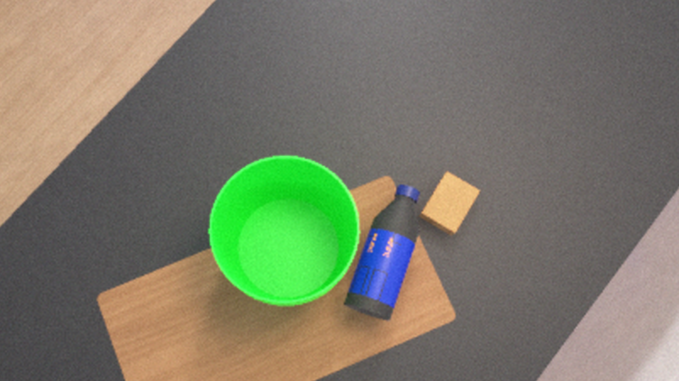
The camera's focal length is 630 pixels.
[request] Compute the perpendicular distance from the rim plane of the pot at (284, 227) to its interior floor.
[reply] Around 0.124 m.
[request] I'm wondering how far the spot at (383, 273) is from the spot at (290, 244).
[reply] Around 0.133 m.
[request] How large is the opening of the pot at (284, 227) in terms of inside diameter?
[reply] Around 0.161 m.
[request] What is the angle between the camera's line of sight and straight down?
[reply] Around 16 degrees.
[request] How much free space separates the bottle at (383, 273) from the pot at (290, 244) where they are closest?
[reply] Around 0.016 m.
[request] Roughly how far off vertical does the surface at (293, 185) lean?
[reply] Around 11 degrees.
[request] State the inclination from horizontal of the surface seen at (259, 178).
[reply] Around 86 degrees.
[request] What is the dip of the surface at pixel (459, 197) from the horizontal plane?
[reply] Around 0 degrees.
